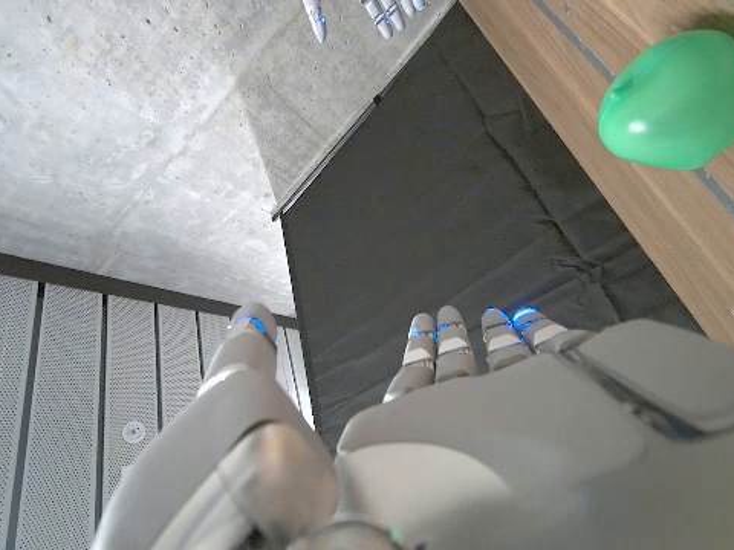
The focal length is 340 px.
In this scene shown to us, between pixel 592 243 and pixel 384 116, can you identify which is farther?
pixel 384 116

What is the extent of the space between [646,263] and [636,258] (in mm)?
14

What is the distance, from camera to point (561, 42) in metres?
0.42

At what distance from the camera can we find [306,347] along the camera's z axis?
1083 mm

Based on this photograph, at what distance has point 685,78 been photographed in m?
0.20

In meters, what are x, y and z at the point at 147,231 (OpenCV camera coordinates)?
(-0.851, -0.152, 1.306)

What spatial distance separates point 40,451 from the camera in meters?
1.00

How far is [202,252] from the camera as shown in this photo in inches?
59.02

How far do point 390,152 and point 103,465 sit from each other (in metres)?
1.34

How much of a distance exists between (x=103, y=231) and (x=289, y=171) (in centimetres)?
71.5

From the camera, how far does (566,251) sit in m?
0.67

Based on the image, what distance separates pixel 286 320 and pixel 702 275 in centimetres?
201.9

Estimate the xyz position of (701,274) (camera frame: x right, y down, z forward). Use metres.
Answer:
(0.378, 0.000, 0.391)

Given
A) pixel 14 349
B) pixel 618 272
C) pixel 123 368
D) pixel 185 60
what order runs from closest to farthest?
pixel 618 272, pixel 185 60, pixel 14 349, pixel 123 368

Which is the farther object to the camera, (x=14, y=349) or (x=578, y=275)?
(x=14, y=349)

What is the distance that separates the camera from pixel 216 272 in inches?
64.22

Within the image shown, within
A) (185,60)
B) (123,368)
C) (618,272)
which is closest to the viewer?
(618,272)

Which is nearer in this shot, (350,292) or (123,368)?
(350,292)

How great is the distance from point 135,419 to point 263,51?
125.5cm

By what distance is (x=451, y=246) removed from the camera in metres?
0.84

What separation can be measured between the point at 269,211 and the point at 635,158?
132.6cm

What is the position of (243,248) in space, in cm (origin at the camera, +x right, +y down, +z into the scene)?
(-56.7, -10.9, 155.4)

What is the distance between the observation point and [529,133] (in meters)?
0.76
